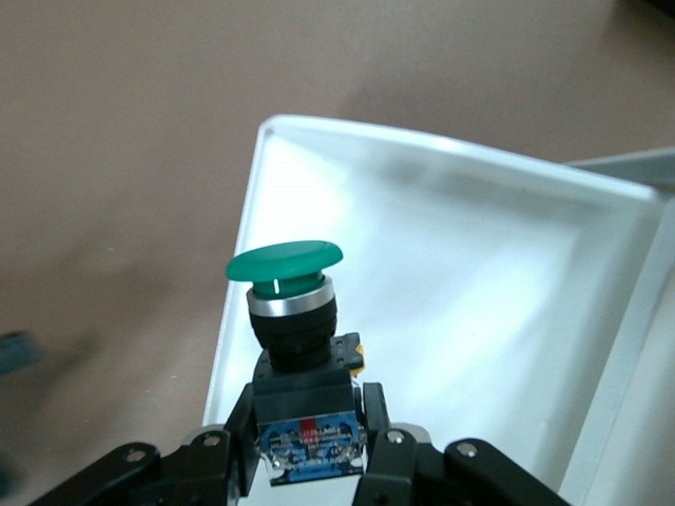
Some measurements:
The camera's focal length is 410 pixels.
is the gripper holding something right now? yes, it looks like it is
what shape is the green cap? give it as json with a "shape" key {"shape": "round mushroom-like dome"}
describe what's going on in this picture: a black two-fingered gripper has a push button with a green mushroom-shaped cap between its fingers, with a blue-patterned part at the bottom. behind it is a shallow white tray or bin with raised edges. the surface around it is a plain brownish colour, and there are a couple of blurry dark things at the left edge.
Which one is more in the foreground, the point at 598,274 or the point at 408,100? the point at 598,274
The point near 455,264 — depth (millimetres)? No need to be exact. 246 mm
